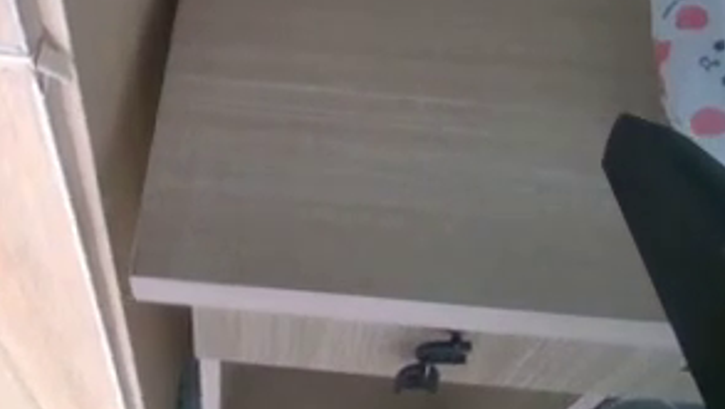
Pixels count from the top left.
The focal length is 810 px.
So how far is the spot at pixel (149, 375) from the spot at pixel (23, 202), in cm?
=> 33.1 cm.
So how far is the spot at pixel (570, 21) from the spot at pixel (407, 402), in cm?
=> 59.5 cm.
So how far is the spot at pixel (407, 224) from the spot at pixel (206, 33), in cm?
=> 17.1 cm.
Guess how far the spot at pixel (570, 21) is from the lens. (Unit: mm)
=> 547 mm.
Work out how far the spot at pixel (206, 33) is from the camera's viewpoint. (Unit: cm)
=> 49.1 cm.
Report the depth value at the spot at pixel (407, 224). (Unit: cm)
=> 44.3 cm.
